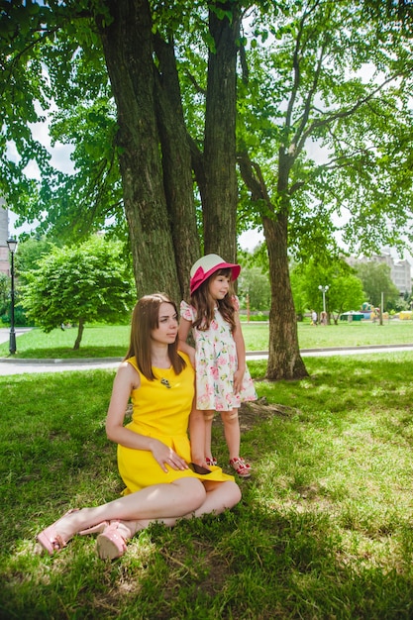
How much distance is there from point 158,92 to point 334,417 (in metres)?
4.71

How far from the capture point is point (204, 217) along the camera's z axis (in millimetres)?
5801

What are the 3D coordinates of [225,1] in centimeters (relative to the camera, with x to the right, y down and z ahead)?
(21, -340, 485)

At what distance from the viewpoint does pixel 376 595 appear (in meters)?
2.12

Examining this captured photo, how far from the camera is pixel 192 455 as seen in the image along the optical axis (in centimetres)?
334

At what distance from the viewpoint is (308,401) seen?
7.13m

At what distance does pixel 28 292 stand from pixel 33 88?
10727mm

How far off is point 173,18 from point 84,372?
800cm

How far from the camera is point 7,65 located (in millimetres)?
5598

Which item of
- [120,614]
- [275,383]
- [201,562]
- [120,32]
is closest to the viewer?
[120,614]

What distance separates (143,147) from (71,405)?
161 inches

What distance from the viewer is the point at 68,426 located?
5.41 m

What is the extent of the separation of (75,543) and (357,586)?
5.16 ft

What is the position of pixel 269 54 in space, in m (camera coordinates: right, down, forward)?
(1.53, -6.15, 10.61)

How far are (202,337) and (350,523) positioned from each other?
178 centimetres

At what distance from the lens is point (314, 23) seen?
32.3 feet

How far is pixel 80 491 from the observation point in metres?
3.46

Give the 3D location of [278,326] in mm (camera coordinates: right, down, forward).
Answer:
(1654, 374, 10062)

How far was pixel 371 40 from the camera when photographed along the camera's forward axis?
10.2 metres

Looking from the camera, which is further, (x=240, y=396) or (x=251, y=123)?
(x=251, y=123)

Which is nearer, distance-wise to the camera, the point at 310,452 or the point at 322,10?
the point at 310,452

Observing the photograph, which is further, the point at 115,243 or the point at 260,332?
the point at 260,332

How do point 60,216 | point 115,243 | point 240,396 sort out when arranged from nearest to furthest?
1. point 240,396
2. point 60,216
3. point 115,243
